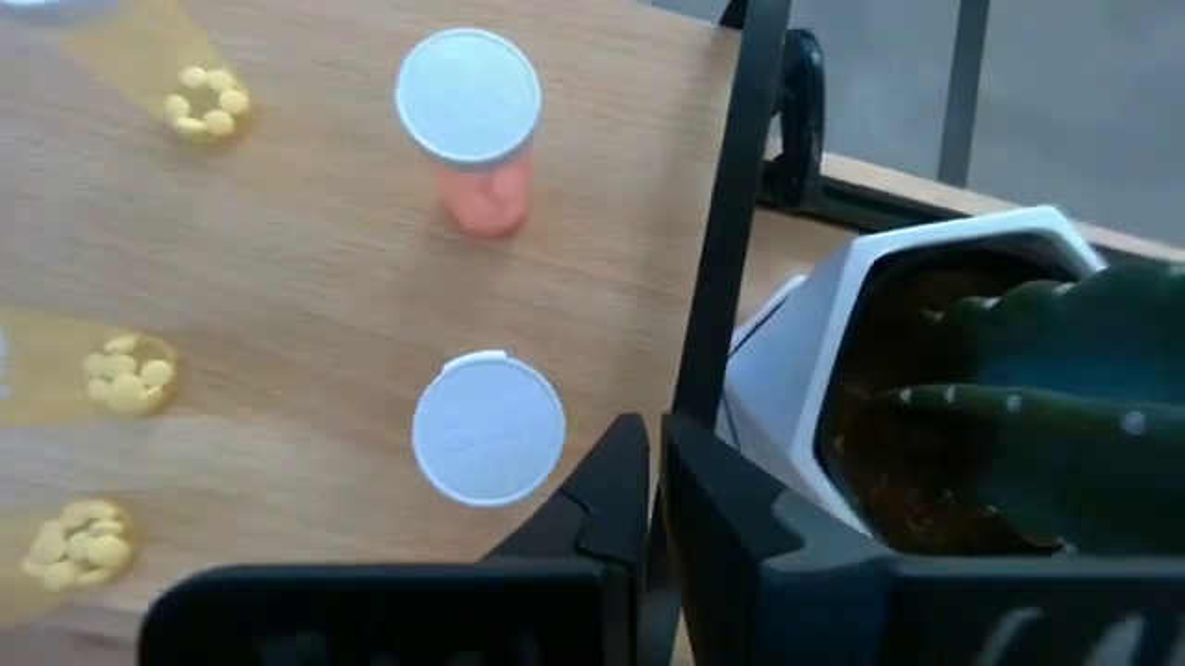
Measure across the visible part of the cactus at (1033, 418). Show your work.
Actual span ≈ 7.0 cm
Opposite edges: (1033, 282), (1033, 533)
Apparent span = 533 - 282 = 251 px
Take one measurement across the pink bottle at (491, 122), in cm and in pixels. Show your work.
Actual span ≈ 2.3 cm
Opposite edges: (431, 154), (541, 98)
Apparent span = sqrt((541 - 431)^2 + (154 - 98)^2) = 123 px
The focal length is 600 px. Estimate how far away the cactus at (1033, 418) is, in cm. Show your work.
Depth = focal length * actual span / apparent span = 600 * 7.0 / 251 = 16.7 cm
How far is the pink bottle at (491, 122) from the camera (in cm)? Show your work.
Depth = focal length * actual span / apparent span = 600 * 2.3 / 123 = 11.2 cm
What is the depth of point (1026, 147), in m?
1.32
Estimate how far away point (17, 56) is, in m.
0.16
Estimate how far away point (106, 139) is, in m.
0.16
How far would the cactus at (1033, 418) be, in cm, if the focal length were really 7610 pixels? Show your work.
Depth = focal length * actual span / apparent span = 7610 * 7.0 / 251 = 212.2 cm
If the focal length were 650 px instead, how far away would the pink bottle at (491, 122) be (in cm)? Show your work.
Depth = focal length * actual span / apparent span = 650 * 2.3 / 123 = 12.2 cm
